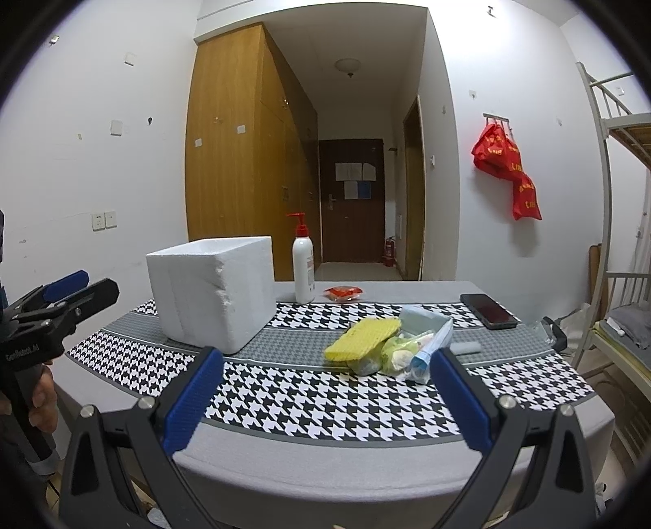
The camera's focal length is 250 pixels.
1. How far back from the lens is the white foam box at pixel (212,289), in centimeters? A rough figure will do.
I'd say 33cm.
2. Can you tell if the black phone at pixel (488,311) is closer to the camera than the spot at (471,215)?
yes
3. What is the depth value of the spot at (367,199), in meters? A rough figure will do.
Roughly 3.83m.
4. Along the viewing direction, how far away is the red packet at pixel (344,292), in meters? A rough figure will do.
It's roughly 0.56m from the lens.
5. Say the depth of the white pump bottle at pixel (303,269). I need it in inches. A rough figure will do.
The depth is 21in.
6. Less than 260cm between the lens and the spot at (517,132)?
yes
